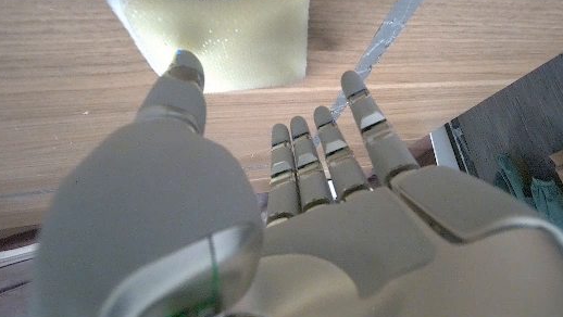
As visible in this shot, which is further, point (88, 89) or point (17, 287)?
point (17, 287)

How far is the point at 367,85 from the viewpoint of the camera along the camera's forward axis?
24.0 centimetres

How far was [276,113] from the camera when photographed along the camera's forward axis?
269 millimetres

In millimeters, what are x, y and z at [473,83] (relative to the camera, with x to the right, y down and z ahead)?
(223, -81, 264)

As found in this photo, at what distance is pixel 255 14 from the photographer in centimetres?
13.5

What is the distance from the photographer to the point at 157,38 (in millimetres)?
139

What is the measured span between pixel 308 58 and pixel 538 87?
1.550m

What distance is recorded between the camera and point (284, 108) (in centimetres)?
25.9

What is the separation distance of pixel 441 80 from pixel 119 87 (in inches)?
12.08

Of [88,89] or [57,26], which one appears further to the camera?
[88,89]

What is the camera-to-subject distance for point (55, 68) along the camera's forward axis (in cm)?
17.0

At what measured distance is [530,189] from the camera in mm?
1150

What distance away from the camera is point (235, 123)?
0.912ft

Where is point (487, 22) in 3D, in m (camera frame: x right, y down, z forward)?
(0.161, -0.098, 0.176)

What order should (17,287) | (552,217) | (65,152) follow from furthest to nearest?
(552,217) > (17,287) > (65,152)

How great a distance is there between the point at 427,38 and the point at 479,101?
8.05 inches

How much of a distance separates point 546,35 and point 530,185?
1444mm
